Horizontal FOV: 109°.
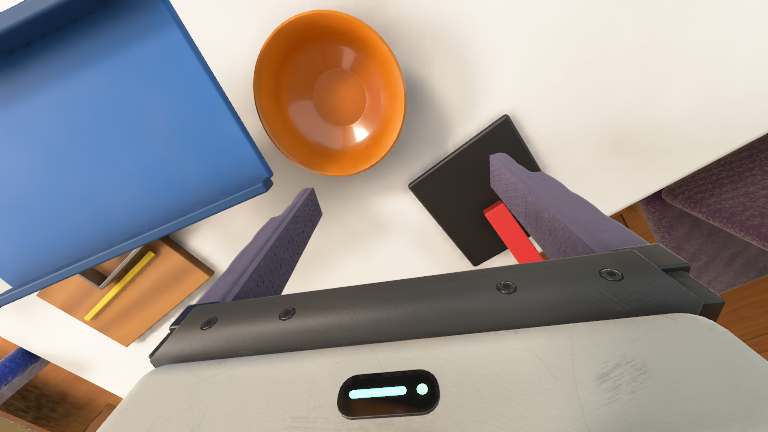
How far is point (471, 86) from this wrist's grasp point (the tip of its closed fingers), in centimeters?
13.1

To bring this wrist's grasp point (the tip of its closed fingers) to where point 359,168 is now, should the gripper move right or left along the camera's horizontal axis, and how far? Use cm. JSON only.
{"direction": "left", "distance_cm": 3.4}

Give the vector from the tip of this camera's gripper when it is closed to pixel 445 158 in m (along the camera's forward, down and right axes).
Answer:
(0.078, -0.037, 0.051)

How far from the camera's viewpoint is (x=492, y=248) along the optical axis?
331 millimetres

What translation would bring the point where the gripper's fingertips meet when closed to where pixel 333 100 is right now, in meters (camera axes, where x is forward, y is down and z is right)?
(0.057, -0.088, -0.060)

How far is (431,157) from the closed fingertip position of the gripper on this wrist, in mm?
101

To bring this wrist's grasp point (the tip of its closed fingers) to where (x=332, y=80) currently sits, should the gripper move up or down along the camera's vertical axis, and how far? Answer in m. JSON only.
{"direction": "up", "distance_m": 0.103}

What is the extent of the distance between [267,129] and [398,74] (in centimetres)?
11.8

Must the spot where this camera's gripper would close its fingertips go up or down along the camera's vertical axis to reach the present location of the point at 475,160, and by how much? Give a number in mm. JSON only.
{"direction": "up", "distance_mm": 35}

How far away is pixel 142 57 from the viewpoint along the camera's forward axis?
0.569 ft

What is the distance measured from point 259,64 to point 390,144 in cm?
11.8

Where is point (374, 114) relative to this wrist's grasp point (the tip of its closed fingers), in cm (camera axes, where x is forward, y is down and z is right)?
(5.6, -7.4, -2.1)

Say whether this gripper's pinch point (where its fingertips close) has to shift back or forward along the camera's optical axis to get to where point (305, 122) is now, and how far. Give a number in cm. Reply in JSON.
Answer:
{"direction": "forward", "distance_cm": 6.0}

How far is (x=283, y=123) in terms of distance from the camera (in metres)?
0.253

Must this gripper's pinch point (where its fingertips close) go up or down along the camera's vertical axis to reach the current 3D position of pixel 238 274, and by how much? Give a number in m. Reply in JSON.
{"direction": "down", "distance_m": 0.047}

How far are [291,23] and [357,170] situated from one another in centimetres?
11.8

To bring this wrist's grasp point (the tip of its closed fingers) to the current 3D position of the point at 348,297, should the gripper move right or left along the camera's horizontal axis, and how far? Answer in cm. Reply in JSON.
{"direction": "left", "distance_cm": 2.2}

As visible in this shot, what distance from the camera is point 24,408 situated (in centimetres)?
209.2

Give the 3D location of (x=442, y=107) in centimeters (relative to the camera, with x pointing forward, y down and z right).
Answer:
(26.8, -10.5, 5.7)

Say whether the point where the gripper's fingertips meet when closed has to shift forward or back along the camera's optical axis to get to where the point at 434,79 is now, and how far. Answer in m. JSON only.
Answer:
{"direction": "forward", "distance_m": 0.051}
